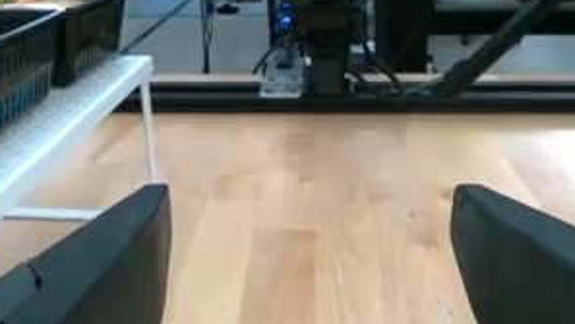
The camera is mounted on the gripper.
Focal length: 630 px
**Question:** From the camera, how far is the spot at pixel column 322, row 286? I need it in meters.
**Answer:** 0.435 metres.

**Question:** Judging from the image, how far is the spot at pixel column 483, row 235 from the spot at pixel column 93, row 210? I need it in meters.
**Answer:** 0.475 metres.

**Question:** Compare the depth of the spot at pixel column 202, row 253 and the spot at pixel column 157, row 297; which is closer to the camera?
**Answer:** The spot at pixel column 157, row 297.

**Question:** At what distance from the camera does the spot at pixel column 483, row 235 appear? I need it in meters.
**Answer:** 0.099 metres.

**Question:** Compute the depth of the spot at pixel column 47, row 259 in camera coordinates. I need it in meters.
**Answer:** 0.076 metres.

